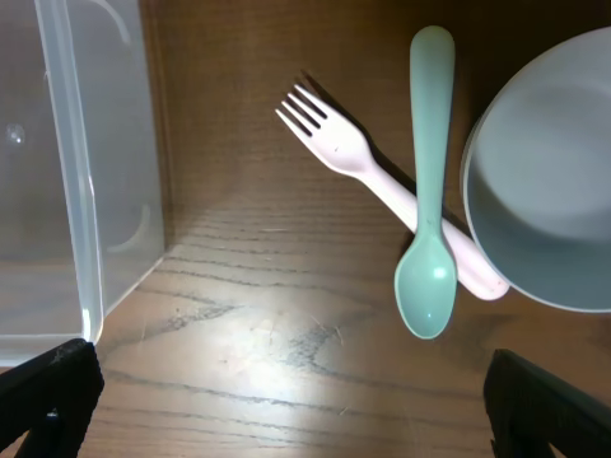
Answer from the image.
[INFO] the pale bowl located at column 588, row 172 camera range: 22.2cm
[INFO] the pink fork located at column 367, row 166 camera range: 22.4cm
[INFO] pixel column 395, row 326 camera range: 24.9cm
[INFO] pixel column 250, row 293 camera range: 25.0cm
